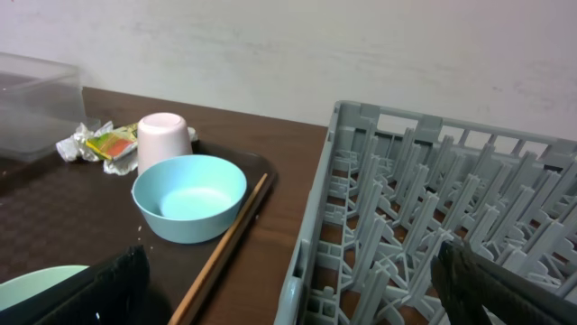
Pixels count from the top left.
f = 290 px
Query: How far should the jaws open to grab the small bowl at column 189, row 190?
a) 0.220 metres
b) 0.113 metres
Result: b) 0.113 metres
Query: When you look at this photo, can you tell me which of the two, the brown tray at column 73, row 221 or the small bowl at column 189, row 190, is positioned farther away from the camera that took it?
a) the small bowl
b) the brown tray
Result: a) the small bowl
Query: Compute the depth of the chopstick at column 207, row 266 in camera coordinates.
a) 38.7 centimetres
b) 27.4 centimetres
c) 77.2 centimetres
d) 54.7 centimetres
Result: b) 27.4 centimetres
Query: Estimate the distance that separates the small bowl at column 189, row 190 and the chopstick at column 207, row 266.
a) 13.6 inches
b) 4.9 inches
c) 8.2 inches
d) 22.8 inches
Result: b) 4.9 inches
